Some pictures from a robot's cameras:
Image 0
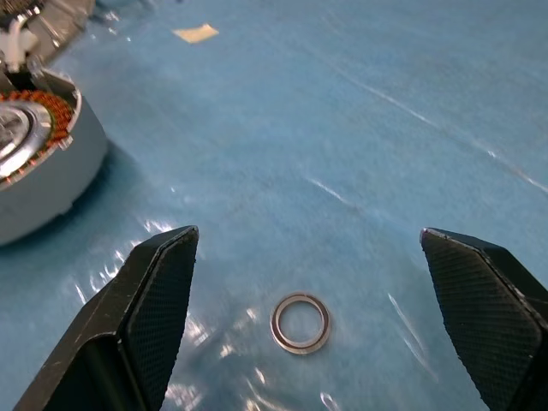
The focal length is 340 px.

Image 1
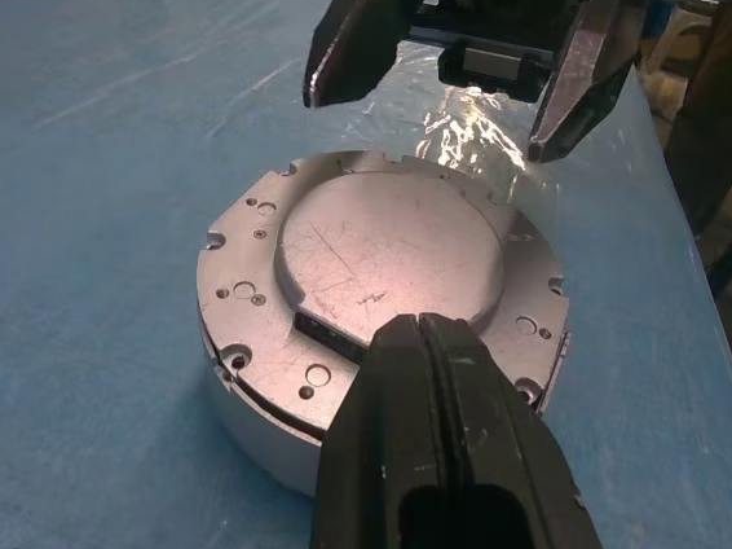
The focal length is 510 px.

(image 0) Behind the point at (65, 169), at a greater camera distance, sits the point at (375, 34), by 99 millimetres.
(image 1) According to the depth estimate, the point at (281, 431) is 101 millimetres from the camera.
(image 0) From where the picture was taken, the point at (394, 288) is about 123 millimetres away.
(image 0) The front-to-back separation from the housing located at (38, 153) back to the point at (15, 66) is 26 millimetres.
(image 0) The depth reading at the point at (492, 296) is 70 millimetres.
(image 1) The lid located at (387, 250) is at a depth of 124 millimetres.
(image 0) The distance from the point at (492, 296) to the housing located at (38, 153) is 166 millimetres.
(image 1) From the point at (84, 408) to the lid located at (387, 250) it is 92 millimetres.
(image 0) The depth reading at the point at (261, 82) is 213 millimetres.
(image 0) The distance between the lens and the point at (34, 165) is 131 millimetres.
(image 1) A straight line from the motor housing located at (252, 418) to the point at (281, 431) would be 8 millimetres long.
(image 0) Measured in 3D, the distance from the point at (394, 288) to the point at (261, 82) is 150 millimetres.
